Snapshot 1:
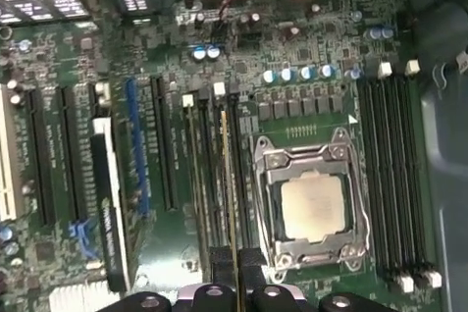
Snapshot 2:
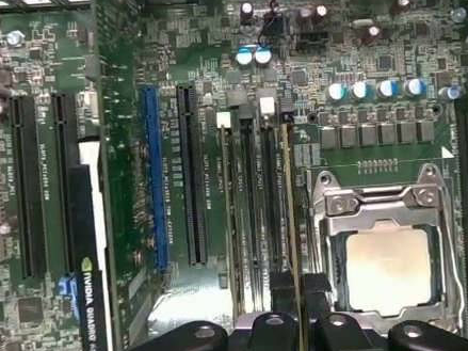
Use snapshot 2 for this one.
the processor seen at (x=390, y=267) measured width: 44mm
